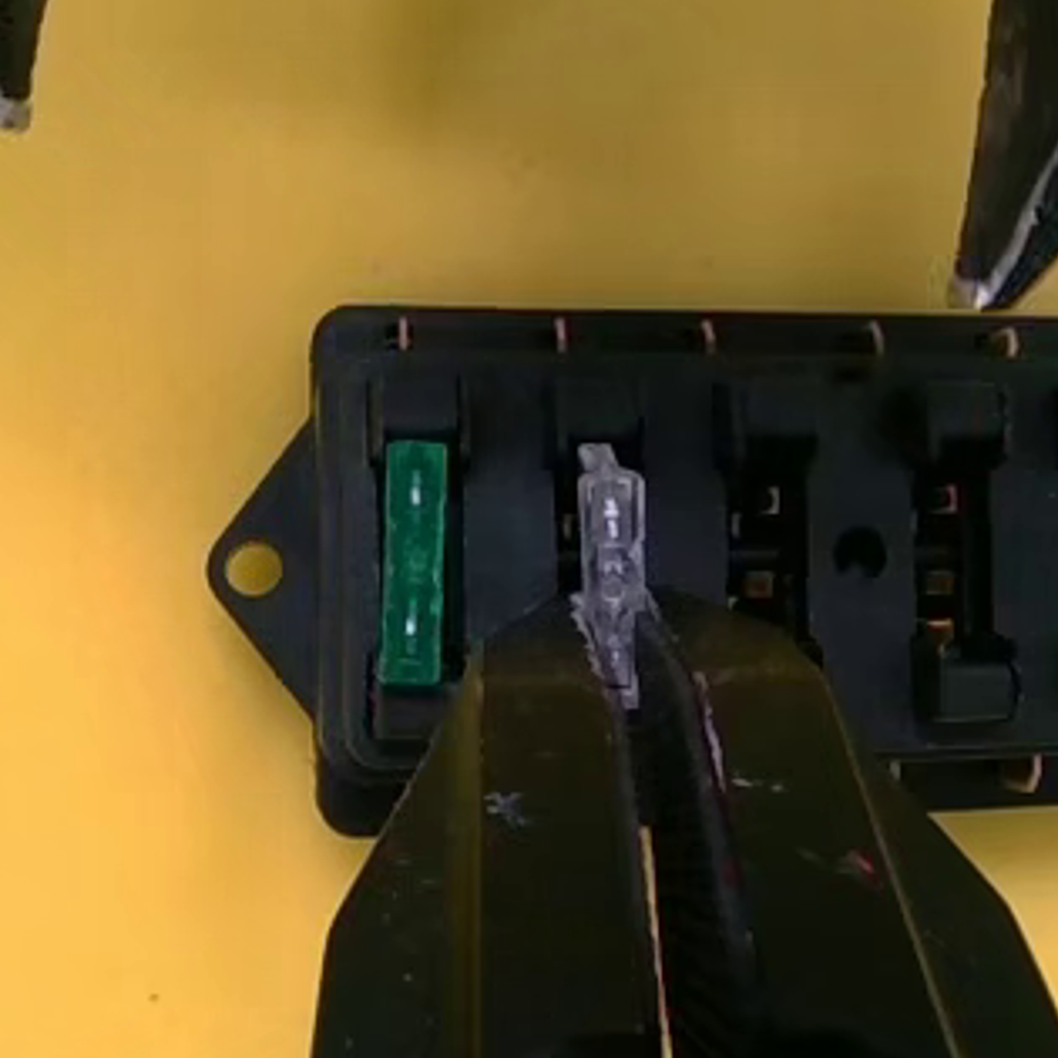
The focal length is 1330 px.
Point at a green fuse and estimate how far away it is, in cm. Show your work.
Location: (421, 565)
Opposite edges: (410, 690), (415, 442)
Span in the image = sqrt((415 - 410)^2 + (690 - 442)^2) = 248 px
True span ≈ 2.0 cm
Distance = focal length * true span / span in the image = 1330 * 2.0 / 248 = 10.7 cm
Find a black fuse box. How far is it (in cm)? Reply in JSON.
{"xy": [1005, 559], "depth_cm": 11.7}
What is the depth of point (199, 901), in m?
0.127
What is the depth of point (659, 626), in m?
0.098
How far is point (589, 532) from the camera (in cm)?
11.0
